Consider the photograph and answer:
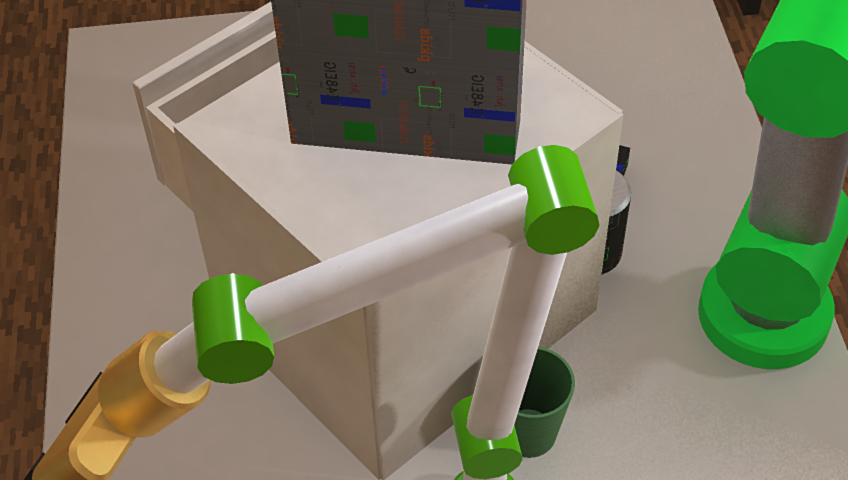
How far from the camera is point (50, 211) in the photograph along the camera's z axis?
2478mm

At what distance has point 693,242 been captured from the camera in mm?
1529

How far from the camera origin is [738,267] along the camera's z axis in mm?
1333

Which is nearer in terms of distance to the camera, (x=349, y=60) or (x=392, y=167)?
(x=349, y=60)

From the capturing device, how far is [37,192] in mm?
2508

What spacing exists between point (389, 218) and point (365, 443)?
0.876 feet

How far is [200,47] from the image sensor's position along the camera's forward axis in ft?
4.30

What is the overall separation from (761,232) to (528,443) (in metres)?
0.31

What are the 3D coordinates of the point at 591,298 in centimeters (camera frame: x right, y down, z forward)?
(17.9, 6.2, 144.3)

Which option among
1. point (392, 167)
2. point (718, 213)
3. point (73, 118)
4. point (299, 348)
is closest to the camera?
point (392, 167)

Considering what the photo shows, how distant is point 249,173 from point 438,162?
16.8 centimetres

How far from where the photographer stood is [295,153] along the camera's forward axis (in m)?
1.21

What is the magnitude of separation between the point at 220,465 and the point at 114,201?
0.39 m

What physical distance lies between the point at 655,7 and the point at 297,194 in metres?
0.77

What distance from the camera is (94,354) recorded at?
144.9 cm

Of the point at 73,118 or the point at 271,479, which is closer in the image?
the point at 271,479

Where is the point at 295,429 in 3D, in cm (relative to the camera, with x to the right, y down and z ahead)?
(-13.2, 19.4, 138.6)

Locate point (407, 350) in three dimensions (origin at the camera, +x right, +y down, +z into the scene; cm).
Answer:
(-1.5, 9.9, 121.4)

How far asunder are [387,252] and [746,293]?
541 millimetres

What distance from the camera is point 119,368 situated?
1.00 m

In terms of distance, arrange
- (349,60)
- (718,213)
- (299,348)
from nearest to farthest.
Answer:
(349,60) → (299,348) → (718,213)

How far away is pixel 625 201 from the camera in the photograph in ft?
4.68

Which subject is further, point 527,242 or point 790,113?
point 790,113
